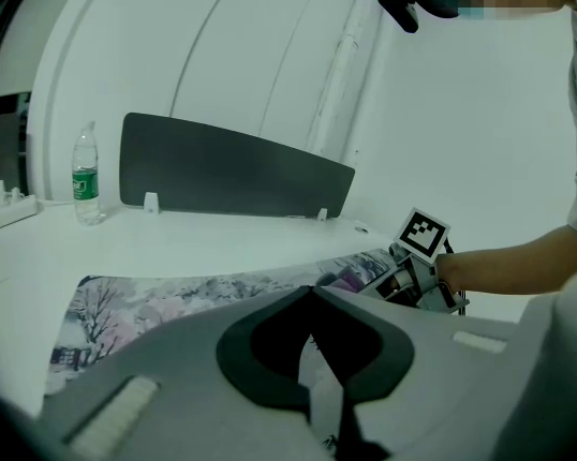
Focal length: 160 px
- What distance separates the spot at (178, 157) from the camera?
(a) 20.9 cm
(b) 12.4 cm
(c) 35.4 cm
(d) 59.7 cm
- c
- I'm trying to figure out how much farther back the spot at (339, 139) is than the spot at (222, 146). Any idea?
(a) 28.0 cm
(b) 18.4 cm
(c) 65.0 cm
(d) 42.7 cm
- a
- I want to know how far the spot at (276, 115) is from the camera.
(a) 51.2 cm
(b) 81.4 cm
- a
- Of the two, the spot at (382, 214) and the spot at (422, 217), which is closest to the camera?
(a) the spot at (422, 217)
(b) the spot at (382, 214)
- a
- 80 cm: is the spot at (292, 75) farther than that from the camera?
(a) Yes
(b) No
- b
